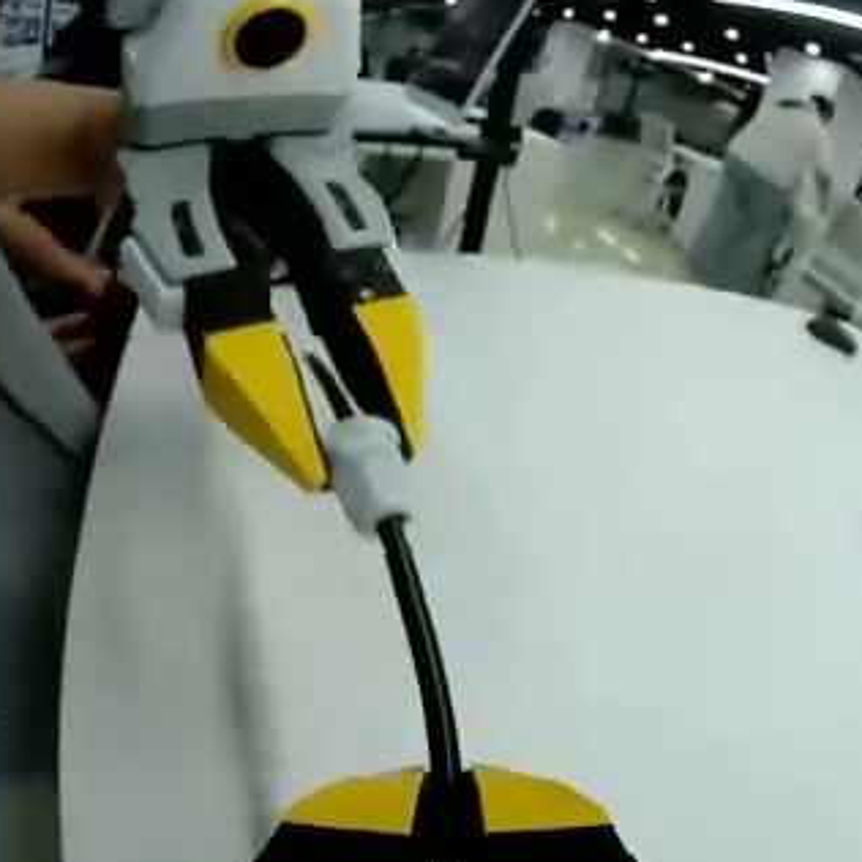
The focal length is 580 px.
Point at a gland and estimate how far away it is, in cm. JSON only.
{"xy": [364, 476], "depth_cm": 14.1}
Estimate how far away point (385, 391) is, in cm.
15.9
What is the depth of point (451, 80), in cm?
54.3
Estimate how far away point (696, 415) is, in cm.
45.2
